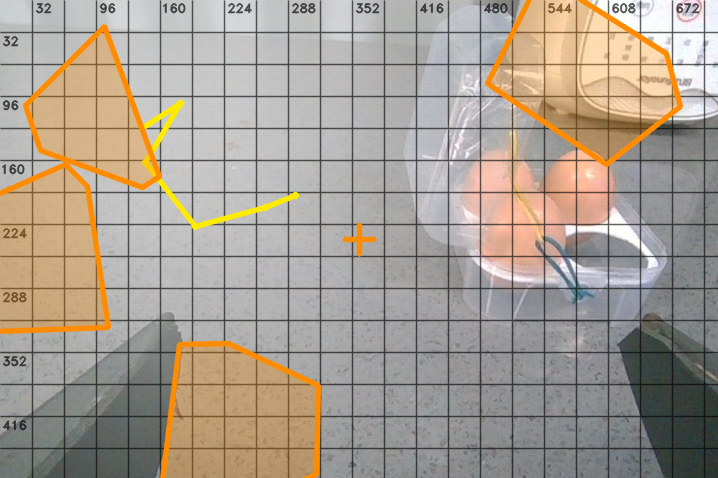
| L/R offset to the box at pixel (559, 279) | 0.087 m right |
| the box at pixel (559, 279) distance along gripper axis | 0.126 m |
